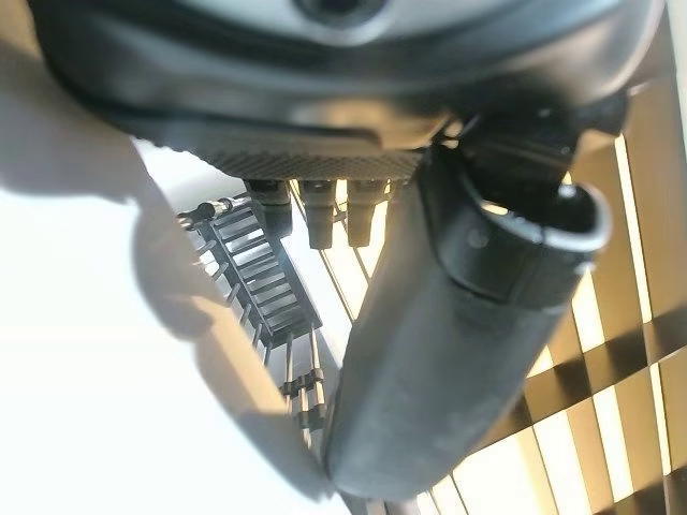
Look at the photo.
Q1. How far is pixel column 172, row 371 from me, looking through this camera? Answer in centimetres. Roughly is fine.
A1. Roughly 7 cm.

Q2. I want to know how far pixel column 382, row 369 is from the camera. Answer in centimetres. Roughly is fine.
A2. Roughly 7 cm.

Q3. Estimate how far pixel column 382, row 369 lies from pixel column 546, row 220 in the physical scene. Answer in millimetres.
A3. Roughly 41 mm.

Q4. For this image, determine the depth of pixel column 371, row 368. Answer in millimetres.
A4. Roughly 70 mm.

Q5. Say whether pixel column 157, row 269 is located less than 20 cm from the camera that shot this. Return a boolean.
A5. True

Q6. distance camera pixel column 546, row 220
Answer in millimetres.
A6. Roughly 51 mm.

